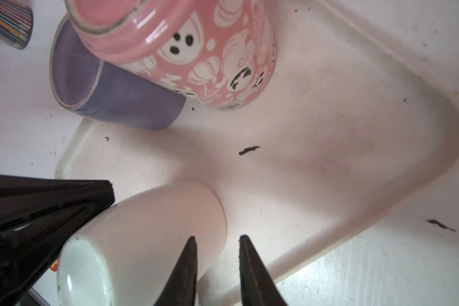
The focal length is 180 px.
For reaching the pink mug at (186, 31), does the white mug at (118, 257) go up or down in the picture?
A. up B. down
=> A
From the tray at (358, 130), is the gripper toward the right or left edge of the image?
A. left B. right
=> A
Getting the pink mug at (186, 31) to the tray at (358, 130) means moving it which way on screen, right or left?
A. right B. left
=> A
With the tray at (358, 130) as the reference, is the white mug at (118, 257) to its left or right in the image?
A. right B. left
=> B
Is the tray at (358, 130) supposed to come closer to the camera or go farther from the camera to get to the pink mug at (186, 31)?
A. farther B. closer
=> B
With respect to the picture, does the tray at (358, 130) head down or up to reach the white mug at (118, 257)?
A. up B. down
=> B
